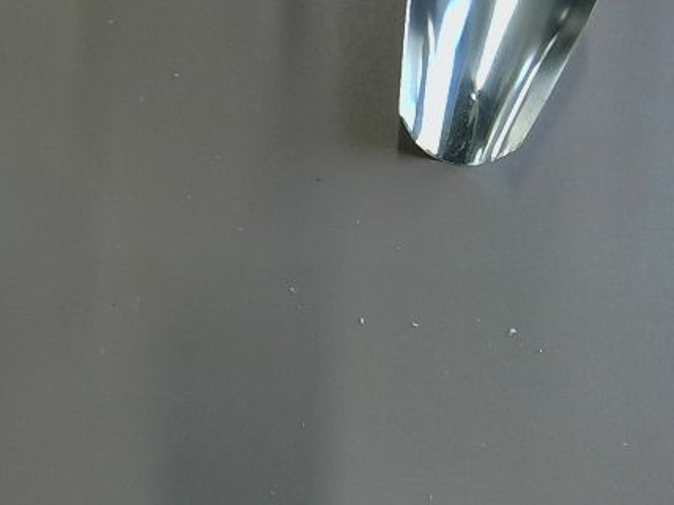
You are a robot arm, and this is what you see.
pixel [63, 164] depth: 427 mm.
line length pixel [63, 164] to pixel [632, 161]: 323 mm.
Euclidean pixel [457, 318]–pixel [295, 452]: 115 mm.
distance pixel [419, 115] to pixel [326, 79]: 61 mm.
pixel [326, 79] z distance from camera: 421 mm.
